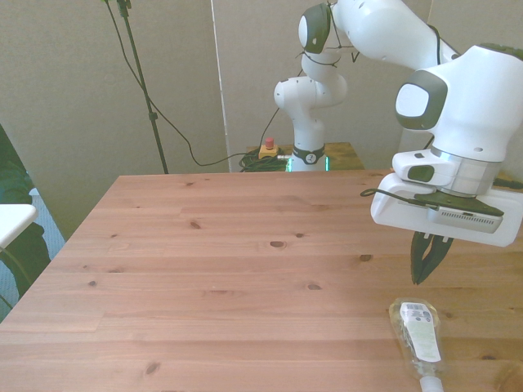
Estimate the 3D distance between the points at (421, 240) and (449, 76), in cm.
23.4
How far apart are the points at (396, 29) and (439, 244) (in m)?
0.382
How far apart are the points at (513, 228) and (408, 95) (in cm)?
23.7
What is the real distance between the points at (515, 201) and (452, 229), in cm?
8.4
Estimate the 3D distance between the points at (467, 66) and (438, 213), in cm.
19.6
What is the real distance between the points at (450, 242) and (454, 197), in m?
0.083
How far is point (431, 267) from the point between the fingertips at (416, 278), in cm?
3.6
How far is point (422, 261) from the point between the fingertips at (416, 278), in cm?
4.1
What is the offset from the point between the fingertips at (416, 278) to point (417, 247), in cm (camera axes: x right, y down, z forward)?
-1.3, -5.7, -3.0
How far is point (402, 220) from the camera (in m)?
0.479
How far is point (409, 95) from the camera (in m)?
0.477
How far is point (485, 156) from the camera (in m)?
0.401
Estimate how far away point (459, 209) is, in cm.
45.9
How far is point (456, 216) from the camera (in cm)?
46.1
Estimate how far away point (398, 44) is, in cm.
59.5
